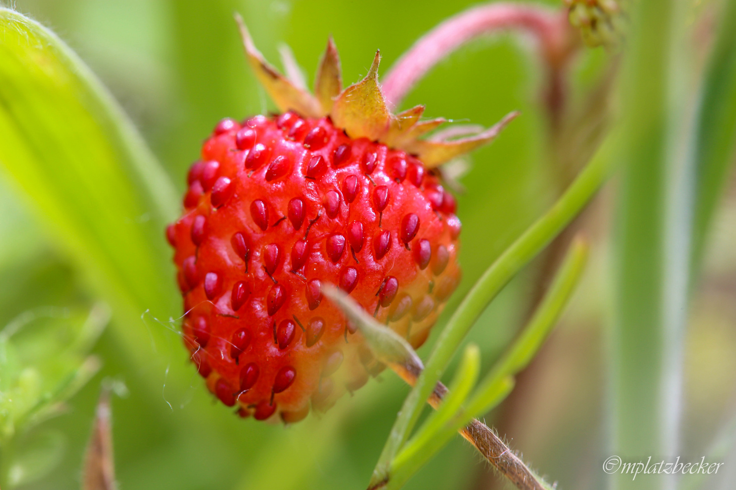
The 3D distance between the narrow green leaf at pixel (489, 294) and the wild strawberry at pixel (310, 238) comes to 8mm.
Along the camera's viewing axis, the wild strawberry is 43mm out.
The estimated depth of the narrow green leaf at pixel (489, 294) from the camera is 40mm.
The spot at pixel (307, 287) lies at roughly 43mm from the camera.
